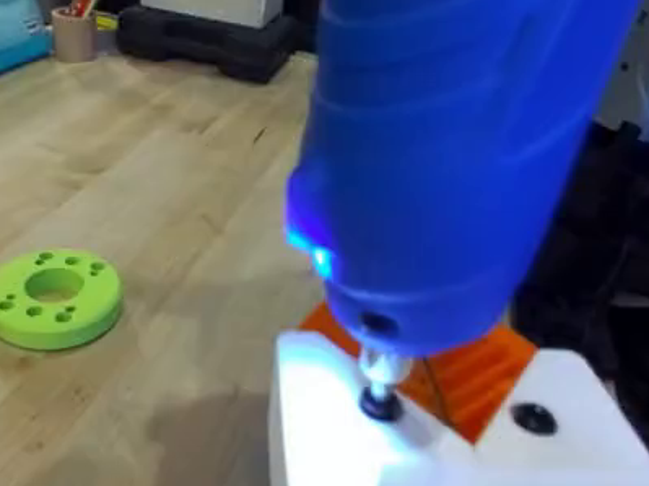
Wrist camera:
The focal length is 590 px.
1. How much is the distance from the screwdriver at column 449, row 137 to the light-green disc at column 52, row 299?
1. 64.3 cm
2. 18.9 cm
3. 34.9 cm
3.
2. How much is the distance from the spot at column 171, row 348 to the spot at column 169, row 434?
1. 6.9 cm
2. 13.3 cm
1.
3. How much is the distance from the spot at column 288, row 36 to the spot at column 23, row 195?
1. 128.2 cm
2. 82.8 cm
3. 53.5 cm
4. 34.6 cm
3.
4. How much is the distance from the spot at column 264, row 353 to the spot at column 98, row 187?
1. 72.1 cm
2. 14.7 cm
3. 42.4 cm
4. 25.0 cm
4.
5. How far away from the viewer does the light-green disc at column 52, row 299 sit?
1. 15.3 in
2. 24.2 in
1.
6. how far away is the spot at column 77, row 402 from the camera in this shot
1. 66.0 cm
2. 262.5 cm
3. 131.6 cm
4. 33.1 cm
4.
